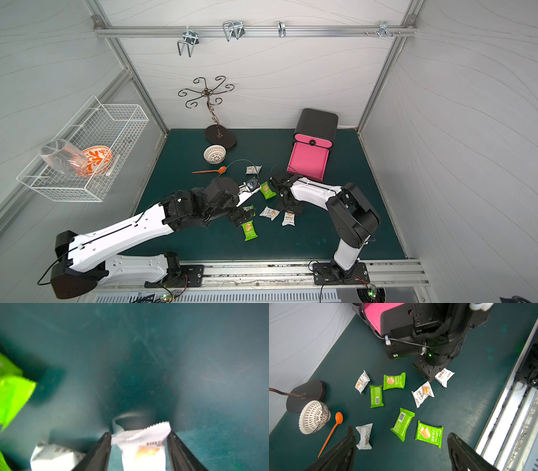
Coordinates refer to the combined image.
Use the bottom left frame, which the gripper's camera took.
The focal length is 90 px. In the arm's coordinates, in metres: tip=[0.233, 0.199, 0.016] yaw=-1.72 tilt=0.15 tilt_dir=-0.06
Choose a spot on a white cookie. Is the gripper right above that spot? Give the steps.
White cookie: pixel (145, 448)
Going straight down, the gripper lands at: (137, 438)
Gap right in the image ≈ 0.008 m
Gap up in the image ≈ 0.000 m
Image right, in the arm's axes = (cos(yaw), sin(yaw)) = (cos(-1.72), sin(-1.72)) = (-0.149, -0.989)
Image up, in the arm's axes = (-sin(yaw), cos(yaw)) = (0.989, -0.149)
Move = gap right × image right + gap up × image up = 0.008 × (-0.149, -0.989) + 0.000 × (0.989, -0.149) = (-0.001, -0.008) m
New position = tip + move = (0.233, 0.199) + (-0.001, -0.008) = (0.232, 0.191) m
Length of the move = √((-0.001)² + (-0.008)²) = 0.008 m
Lined up (within 0.02 m)? 0.008 < 0.02, so yes
